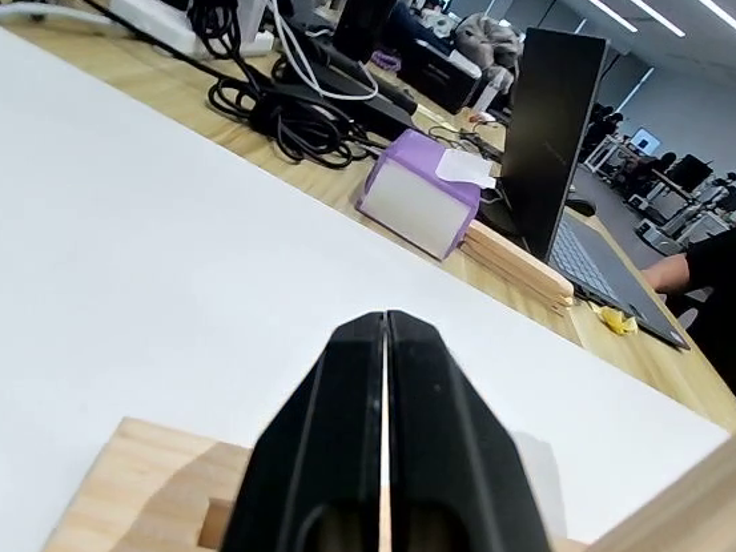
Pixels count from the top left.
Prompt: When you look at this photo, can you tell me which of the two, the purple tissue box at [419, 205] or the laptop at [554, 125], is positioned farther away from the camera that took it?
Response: laptop

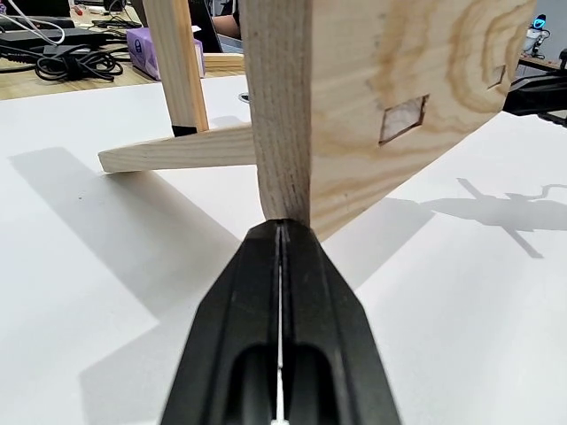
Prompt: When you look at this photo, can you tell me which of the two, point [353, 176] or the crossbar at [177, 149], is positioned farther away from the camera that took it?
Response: crossbar at [177, 149]

